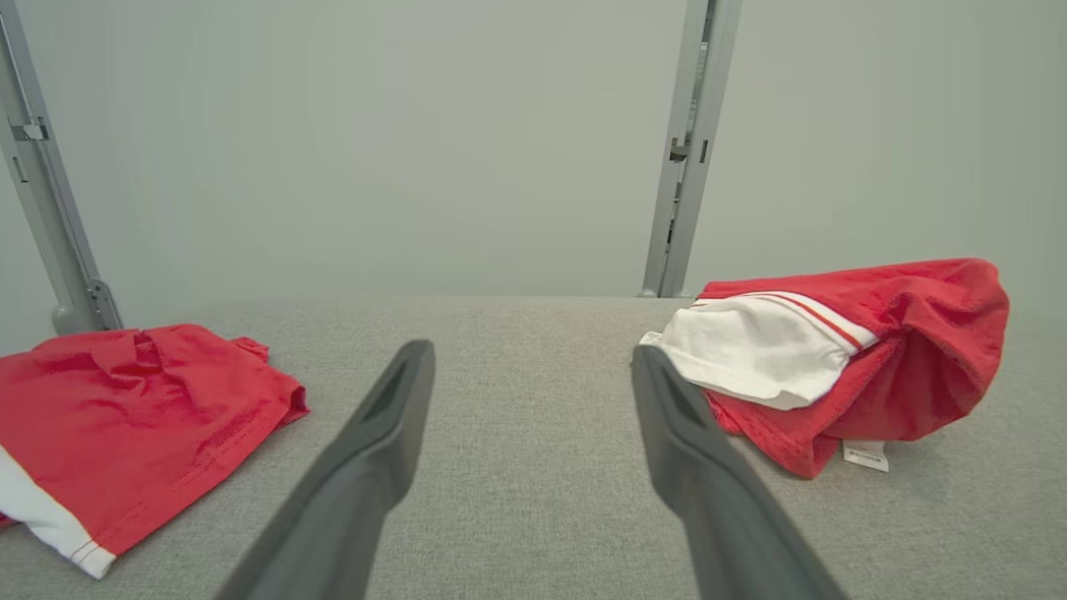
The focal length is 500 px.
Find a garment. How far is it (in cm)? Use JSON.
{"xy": [849, 355], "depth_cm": 28.8}
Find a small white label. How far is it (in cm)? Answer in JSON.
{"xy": [864, 452], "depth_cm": 30.9}
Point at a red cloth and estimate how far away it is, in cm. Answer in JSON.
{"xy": [931, 306], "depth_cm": 26.2}
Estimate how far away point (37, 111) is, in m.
0.718
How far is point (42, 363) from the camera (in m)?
0.323
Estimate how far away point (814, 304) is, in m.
0.316
